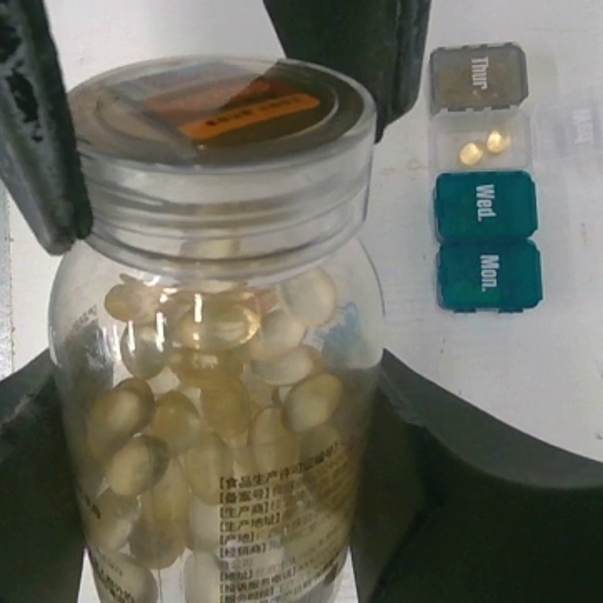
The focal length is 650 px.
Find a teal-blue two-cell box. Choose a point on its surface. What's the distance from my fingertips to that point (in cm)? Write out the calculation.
Where the fingertips would meet: at (219, 334), depth ≈ 14.9 cm
Teal-blue two-cell box: at (487, 204), depth ≈ 26.6 cm
Ahead = object depth − fingertip depth = 26.6 − 14.9 = 11.7 cm
Right of the fingertips ≈ 10.9 cm
Down from the fingertips ≈ -4.0 cm
Distance = √(ahead² + right² + down²) = √(11.7² + 10.9² + (-4.0)²) = 16.5 cm
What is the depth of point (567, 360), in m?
0.272
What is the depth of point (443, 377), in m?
0.280
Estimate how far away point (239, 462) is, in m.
0.088
